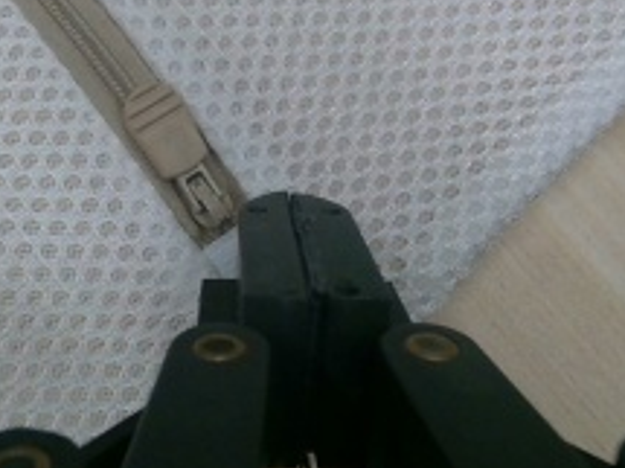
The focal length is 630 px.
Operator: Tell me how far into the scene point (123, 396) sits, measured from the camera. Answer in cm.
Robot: 9.5
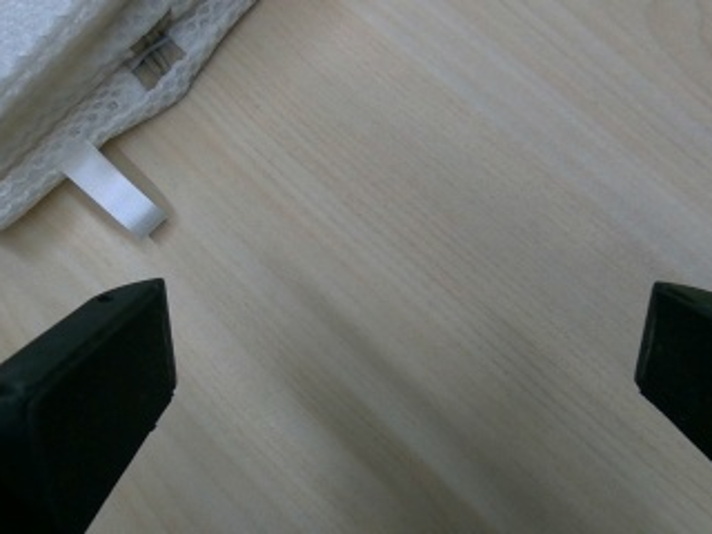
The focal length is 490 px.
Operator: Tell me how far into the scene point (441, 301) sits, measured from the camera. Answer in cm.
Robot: 13.2
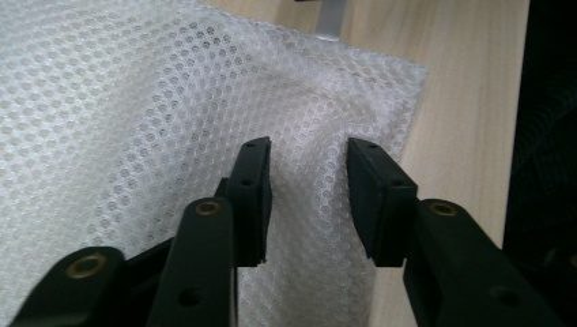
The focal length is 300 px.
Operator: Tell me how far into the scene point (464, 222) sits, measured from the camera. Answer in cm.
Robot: 6.2
